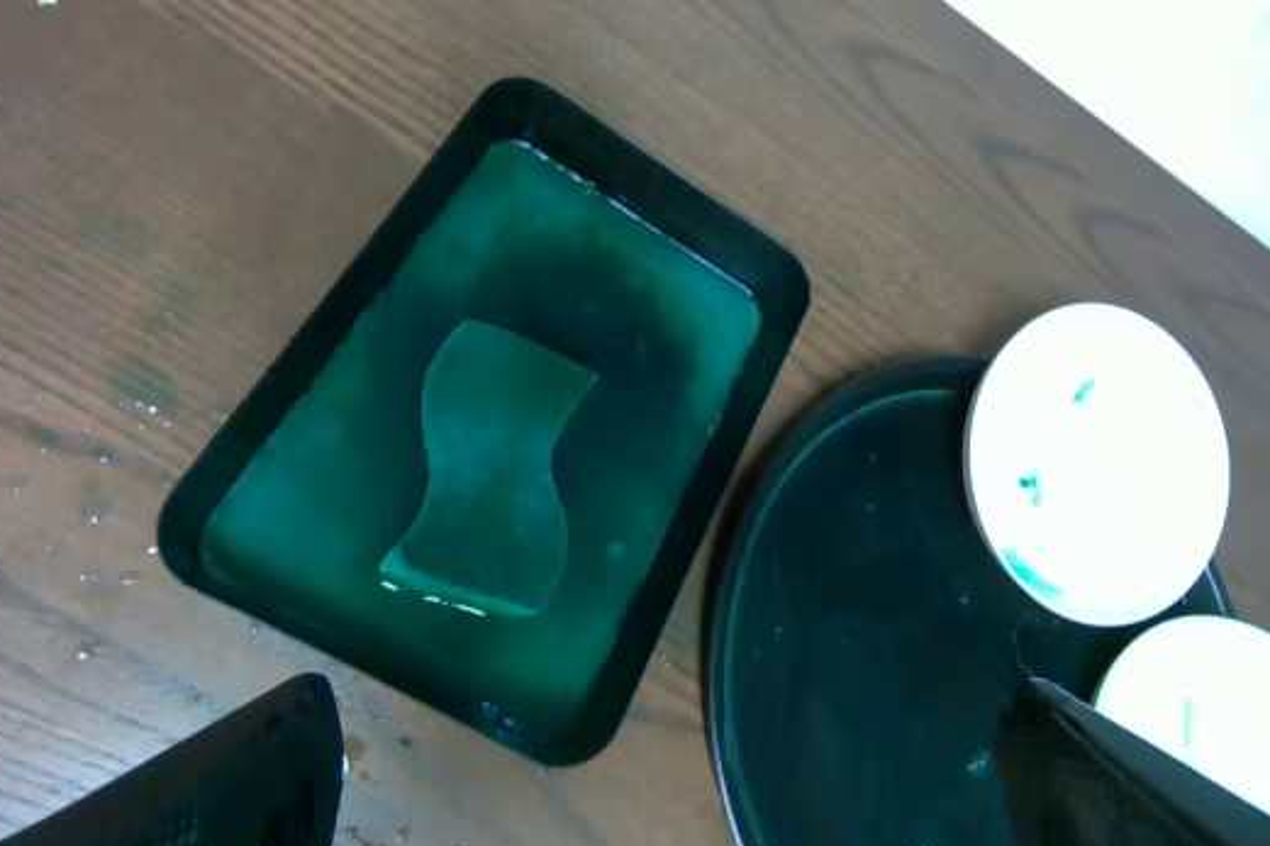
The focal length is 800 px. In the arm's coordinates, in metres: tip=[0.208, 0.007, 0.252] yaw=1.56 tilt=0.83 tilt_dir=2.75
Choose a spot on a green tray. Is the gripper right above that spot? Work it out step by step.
Green tray: pixel (447, 498)
Spot straight below the gripper: (427, 690)
Offset right in the picture: about 0.000 m
Offset up in the picture: about 0.080 m
Picture right, in the arm's axes = (cos(yaw), sin(yaw)) = (cos(1.56), sin(1.56)) = (0.011, 1.000)
Picture up, in the arm's axes = (-sin(yaw), cos(yaw)) = (-1.000, 0.011)
Move = offset right * picture right + offset up * picture up = 0.000 * (0.011, 1.000) + 0.080 * (-1.000, 0.011) = (-0.080, 0.001) m
Goal = tip + move = (0.208, 0.007) + (-0.080, 0.001) = (0.128, 0.008) m
Distance to move = sqrt((-0.080)^2 + 0.001^2) = 0.080 m
Lined up (within 0.02 m)? 0.080 >= 0.02, so no
